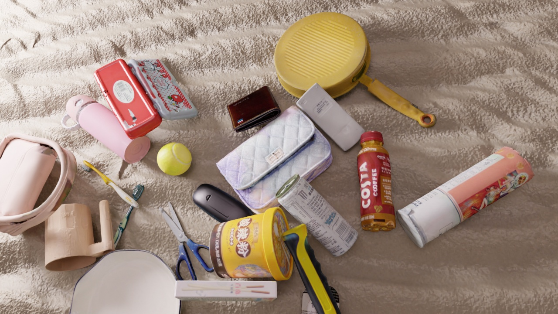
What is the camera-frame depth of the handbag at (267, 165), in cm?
74.0
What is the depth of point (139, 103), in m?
0.800
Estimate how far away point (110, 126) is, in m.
0.798
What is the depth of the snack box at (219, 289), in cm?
64.5
